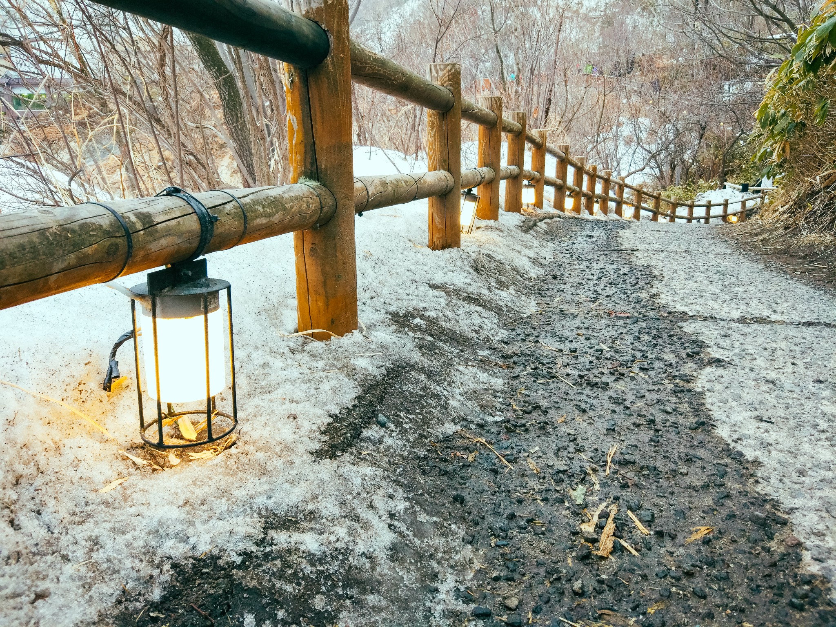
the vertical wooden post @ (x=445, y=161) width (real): 0.13m
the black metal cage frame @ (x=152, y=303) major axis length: 0.34m
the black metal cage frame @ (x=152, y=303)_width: 0.19m
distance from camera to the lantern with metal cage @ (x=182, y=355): 1.32m
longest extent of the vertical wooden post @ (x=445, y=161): 0.74m
